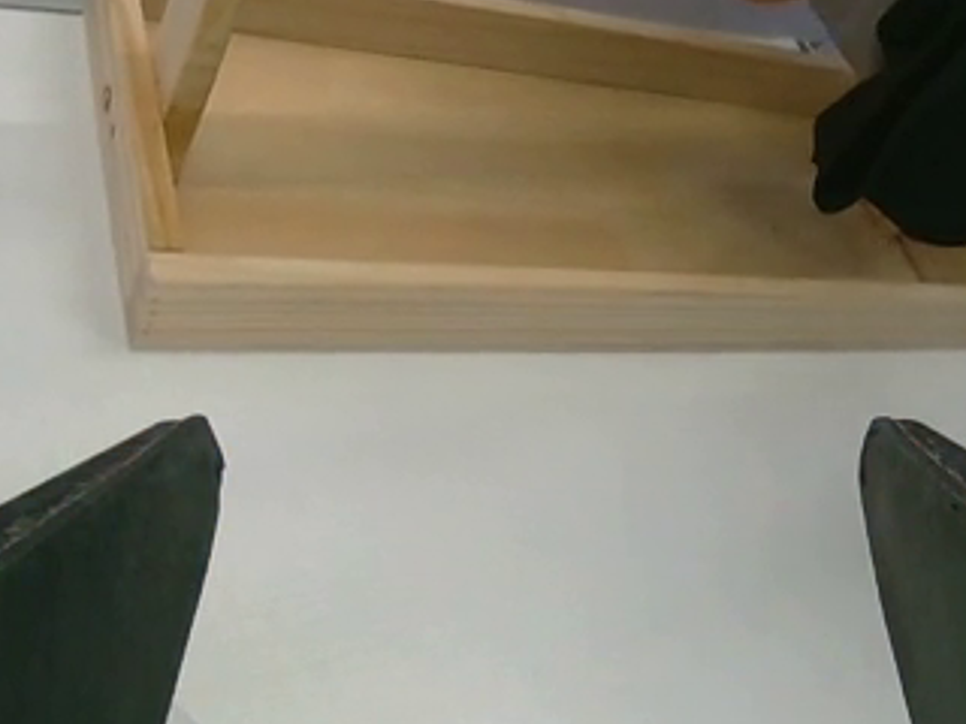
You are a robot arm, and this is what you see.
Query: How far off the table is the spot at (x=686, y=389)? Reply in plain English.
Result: Measured up from the table, the spot at (x=686, y=389) is at 0.000 m.
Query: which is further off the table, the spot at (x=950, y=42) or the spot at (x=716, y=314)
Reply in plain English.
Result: Of the spot at (x=950, y=42) and the spot at (x=716, y=314), the spot at (x=950, y=42) is higher.
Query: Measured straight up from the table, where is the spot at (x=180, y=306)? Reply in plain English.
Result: Measured up from the table, the spot at (x=180, y=306) is at 0.031 m.
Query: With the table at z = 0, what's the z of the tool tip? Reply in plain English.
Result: To bring its tips level with the table, the hand must descend 0.329 m.
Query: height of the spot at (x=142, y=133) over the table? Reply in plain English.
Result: Measured up from the table, the spot at (x=142, y=133) is at 0.046 m.
